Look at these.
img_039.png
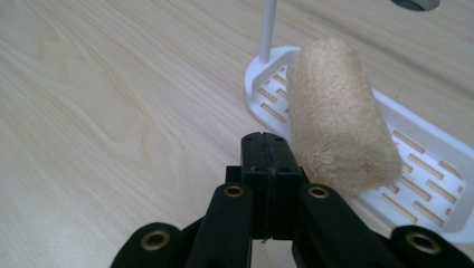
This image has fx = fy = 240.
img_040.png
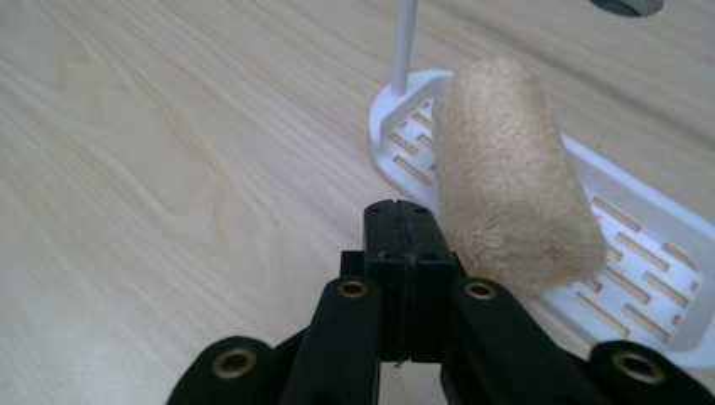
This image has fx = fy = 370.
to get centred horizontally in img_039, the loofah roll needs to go left.
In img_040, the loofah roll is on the right.
